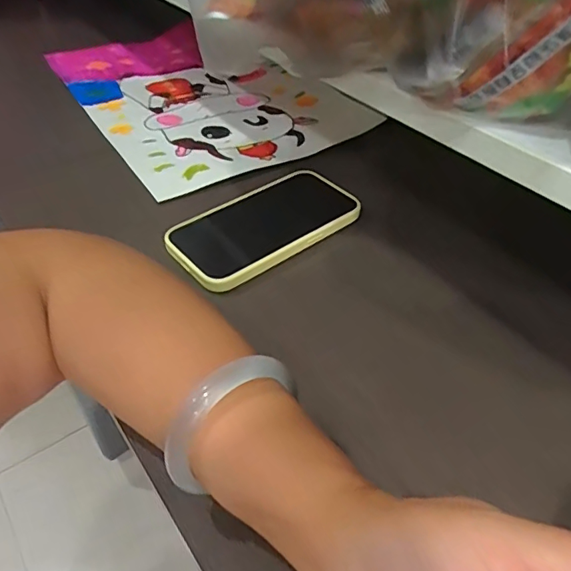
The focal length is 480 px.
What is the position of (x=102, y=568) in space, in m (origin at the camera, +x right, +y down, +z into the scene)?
(-0.381, 0.588, 1.001)

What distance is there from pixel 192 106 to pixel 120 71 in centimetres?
16.1

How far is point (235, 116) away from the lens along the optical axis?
0.525 m

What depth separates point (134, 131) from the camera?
0.497m

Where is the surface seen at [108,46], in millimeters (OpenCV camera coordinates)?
(-238, -323, 648)

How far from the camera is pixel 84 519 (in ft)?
3.433

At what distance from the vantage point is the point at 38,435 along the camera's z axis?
1.115 m

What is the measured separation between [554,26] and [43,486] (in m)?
1.212

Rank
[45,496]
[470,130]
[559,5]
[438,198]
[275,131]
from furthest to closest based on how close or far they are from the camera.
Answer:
[45,496], [275,131], [438,198], [470,130], [559,5]

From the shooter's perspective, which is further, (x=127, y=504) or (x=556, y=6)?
(x=127, y=504)

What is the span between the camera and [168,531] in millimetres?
1023

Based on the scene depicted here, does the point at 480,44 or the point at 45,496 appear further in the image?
the point at 45,496

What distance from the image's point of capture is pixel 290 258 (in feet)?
1.192

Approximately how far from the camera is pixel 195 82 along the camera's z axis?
595 mm

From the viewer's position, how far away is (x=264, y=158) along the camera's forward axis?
1.508 feet

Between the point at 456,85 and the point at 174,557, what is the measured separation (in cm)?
107.1

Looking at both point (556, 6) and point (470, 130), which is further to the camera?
point (470, 130)

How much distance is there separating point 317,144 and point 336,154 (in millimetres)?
24

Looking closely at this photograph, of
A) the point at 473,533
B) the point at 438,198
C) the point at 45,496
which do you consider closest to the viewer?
the point at 473,533

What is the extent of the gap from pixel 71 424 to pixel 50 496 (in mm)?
157

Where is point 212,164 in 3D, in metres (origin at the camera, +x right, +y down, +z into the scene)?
(-0.068, -0.113, 0.446)

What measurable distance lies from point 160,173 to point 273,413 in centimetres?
30.6

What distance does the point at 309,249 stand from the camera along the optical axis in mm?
371
